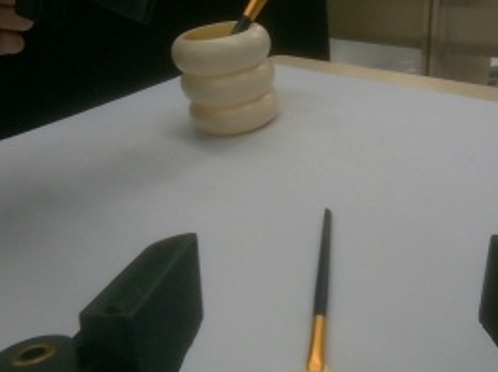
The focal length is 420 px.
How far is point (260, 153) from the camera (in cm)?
41.4
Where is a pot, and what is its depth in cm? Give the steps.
Pixel: (226, 79)
Edges: (181, 84), (274, 72)
Span in pixels = sqrt((274 - 181)^2 + (84 - 72)^2) = 94 px
Actual span: about 9.9 cm
Depth = focal length * actual span / span in pixels = 420 * 9.9 / 94 = 44.2 cm
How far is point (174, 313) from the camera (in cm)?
8.0
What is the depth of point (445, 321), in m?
0.227
